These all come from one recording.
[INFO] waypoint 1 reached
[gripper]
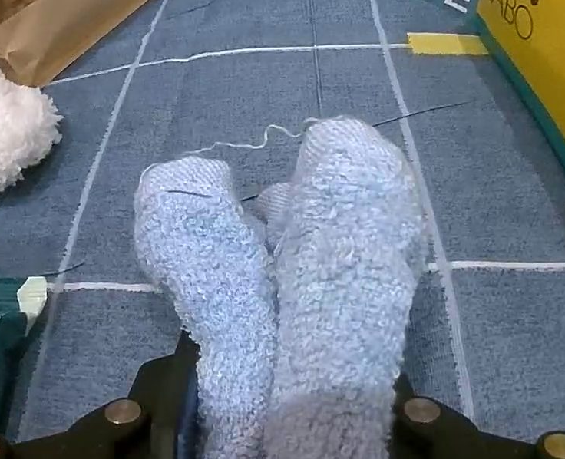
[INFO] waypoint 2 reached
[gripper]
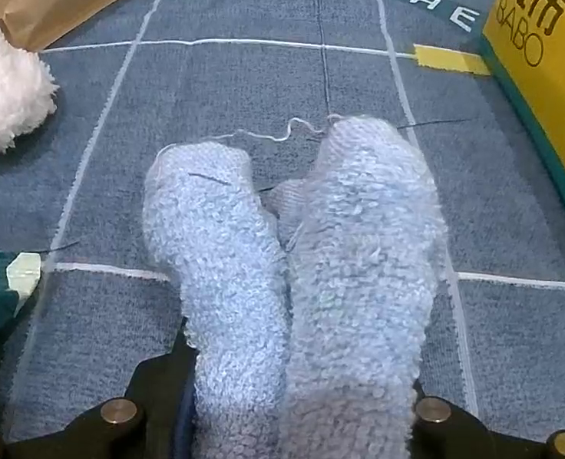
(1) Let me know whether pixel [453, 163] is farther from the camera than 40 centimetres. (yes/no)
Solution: no
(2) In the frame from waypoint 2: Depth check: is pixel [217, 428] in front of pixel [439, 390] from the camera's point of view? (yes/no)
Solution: yes
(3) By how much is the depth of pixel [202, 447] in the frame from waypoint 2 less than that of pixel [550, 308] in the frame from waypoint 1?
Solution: 4.1 centimetres
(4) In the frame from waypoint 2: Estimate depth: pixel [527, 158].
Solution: 17.4 centimetres
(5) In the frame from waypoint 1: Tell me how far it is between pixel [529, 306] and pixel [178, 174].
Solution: 10.5 centimetres
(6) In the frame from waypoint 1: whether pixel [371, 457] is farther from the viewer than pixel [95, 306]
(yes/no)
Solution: no
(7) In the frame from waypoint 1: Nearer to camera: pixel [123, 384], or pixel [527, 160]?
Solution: pixel [123, 384]
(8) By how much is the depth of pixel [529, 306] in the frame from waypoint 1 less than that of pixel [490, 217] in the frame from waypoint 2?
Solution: 3.0 centimetres
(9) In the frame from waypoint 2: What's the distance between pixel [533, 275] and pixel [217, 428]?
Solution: 11.4 centimetres
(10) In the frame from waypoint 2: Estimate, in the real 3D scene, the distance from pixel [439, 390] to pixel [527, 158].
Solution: 10.7 centimetres
